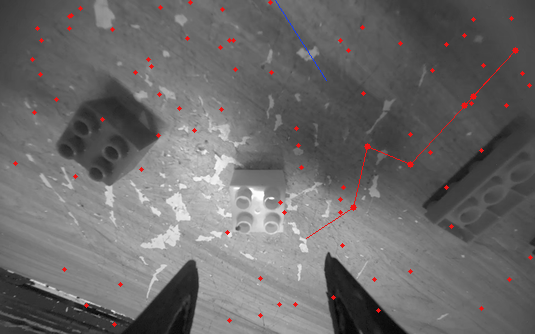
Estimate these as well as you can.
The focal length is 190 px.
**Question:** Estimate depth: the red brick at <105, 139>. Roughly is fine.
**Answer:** 0.11 m

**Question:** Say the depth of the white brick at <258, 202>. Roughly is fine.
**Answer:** 0.11 m

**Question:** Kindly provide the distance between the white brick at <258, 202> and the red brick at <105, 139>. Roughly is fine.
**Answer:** 0.09 m

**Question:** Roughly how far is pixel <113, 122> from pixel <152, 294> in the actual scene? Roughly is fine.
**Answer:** 0.15 m

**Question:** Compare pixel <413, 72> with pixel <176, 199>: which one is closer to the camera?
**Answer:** Pixel <413, 72>

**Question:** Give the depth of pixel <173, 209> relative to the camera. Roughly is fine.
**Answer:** 0.15 m

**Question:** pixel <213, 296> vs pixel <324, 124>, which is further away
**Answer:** Pixel <213, 296>

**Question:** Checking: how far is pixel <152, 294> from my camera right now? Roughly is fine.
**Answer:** 0.17 m

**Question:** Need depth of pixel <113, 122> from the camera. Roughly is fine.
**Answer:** 0.10 m

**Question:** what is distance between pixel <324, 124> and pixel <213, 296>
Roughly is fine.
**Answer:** 0.17 m

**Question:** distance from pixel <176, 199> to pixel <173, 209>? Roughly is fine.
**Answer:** 0.01 m

